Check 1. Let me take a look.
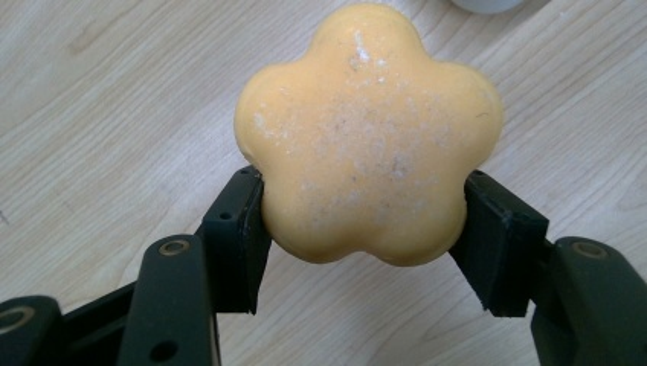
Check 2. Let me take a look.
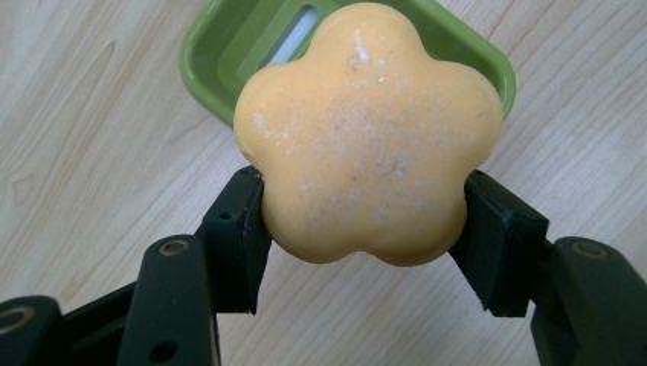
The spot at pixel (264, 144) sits 8.0 centimeters from the camera.
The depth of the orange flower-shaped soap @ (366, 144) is 7.7 centimeters.
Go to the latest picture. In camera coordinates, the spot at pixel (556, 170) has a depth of 16.8 centimeters.
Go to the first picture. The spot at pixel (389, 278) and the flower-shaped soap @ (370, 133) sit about 10.7 centimeters from each other.
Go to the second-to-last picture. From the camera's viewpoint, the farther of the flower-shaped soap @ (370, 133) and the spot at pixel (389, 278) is the spot at pixel (389, 278).
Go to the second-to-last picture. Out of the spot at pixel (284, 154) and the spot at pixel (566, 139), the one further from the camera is the spot at pixel (566, 139).
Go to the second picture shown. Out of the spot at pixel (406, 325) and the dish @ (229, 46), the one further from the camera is the spot at pixel (406, 325).
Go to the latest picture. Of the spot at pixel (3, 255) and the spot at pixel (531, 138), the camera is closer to the spot at pixel (531, 138).
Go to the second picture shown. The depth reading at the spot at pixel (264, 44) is 16.0 centimeters.
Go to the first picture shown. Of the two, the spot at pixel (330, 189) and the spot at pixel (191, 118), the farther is the spot at pixel (191, 118).
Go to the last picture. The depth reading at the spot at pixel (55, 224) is 19.6 centimeters.
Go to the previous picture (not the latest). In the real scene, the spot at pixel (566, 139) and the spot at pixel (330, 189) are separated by 13.1 centimeters, point to point.
